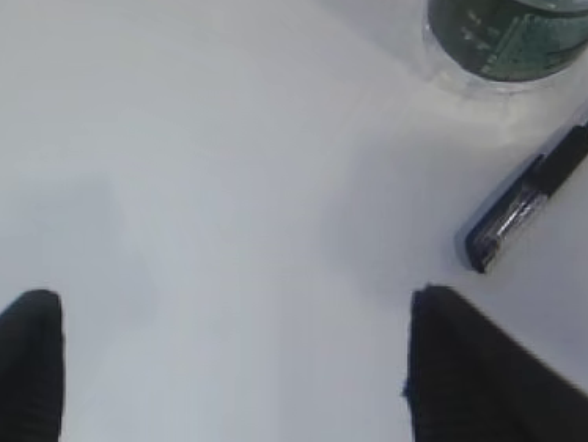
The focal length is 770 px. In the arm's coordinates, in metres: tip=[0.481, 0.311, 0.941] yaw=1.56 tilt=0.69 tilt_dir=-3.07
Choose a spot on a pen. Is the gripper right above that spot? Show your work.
Pen: at (546, 172)
Spot straight below the gripper: (258, 371)
Error right in the picture ≈ 0.108 m
Error up in the picture ≈ 0.072 m
Picture right, in the arm's axes = (cos(yaw), sin(yaw)) = (cos(1.56), sin(1.56)) = (0.011, 1.000)
Picture up, in the arm's axes = (-sin(yaw), cos(yaw)) = (-1.000, 0.011)
Move = error right · picture right + error up · picture up = 0.108 · (0.011, 1.000) + 0.072 · (-1.000, 0.011) = (-0.071, 0.109) m
New position = tip + move = (0.481, 0.311) + (-0.071, 0.109) = (0.410, 0.420) m
Distance to move = √((-0.071)² + 0.109²) = 0.130 m
Lined up (within 0.02 m)? 0.130 ≥ 0.02, so no
